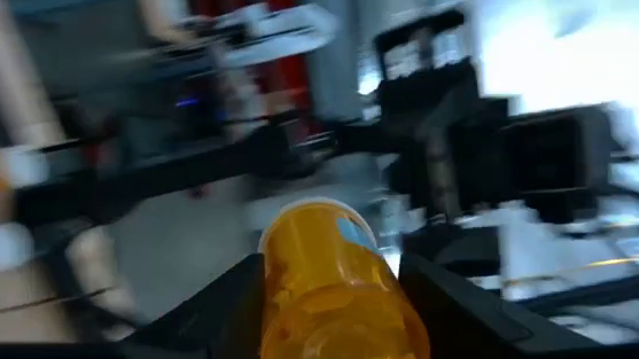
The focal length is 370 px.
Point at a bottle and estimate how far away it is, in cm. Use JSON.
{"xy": [345, 351], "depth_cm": 8.3}
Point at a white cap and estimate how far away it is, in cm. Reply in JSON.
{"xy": [1, 242], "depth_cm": 35.7}
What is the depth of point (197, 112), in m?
2.78
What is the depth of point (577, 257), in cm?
264.7
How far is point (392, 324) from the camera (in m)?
0.08
